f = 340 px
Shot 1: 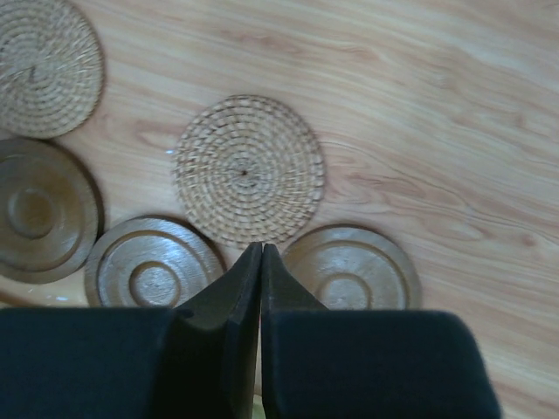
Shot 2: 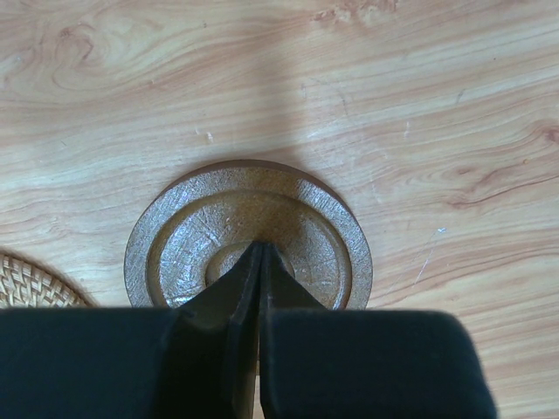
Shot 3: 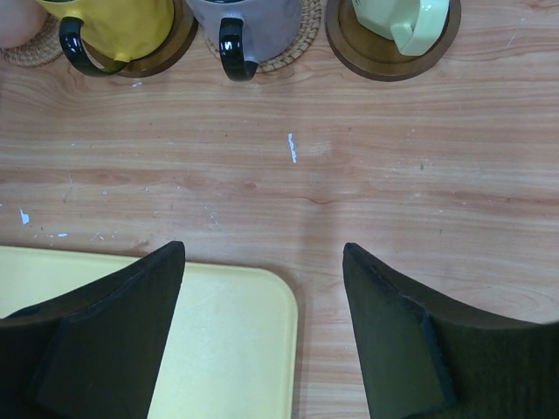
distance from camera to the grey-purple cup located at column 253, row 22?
Approx. 22.6 centimetres.
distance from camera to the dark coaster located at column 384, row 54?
Approx. 27.9 centimetres.
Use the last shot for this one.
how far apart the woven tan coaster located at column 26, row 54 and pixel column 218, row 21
Approx. 22.1 centimetres.
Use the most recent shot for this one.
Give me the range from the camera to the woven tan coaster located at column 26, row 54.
Approx. 31.9 centimetres.
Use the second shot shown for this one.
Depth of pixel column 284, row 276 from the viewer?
Approx. 10.3 centimetres.
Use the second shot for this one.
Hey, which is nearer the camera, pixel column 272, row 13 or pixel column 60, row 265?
Pixel column 272, row 13.
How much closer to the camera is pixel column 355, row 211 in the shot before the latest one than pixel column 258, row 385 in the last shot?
12.0 centimetres.
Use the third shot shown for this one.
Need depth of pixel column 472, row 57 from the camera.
Approx. 28.1 centimetres.
